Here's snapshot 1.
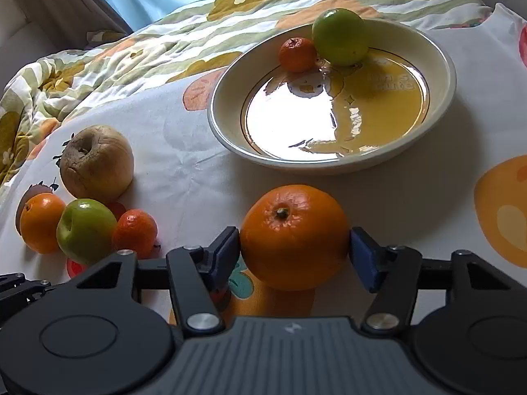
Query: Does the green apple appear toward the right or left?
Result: left
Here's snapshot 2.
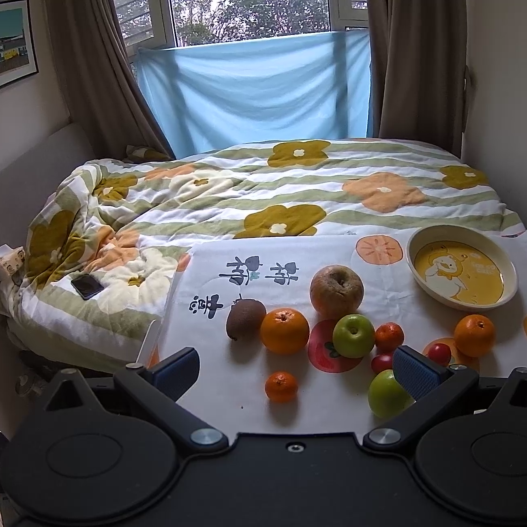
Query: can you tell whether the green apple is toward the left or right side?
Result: right
